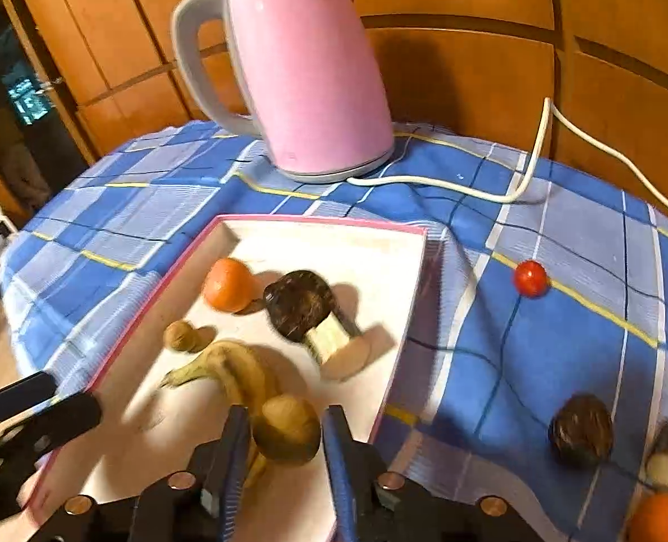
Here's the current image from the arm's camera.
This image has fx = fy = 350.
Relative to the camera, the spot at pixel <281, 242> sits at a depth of 0.29 meters.
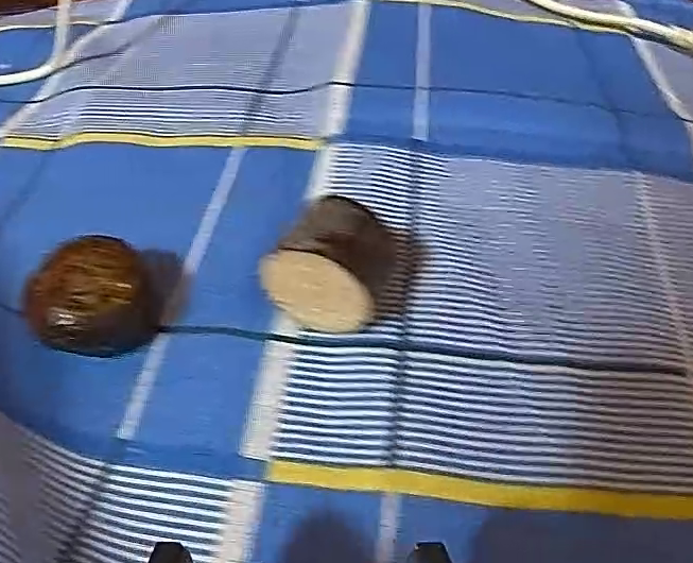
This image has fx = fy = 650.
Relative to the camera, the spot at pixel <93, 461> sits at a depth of 0.17 meters.
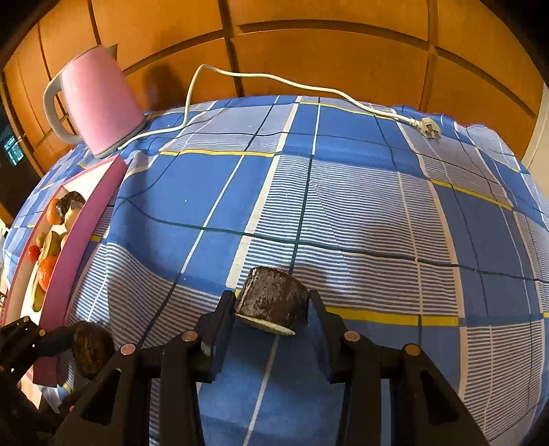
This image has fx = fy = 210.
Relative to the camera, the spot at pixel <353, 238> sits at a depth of 0.15 meters.
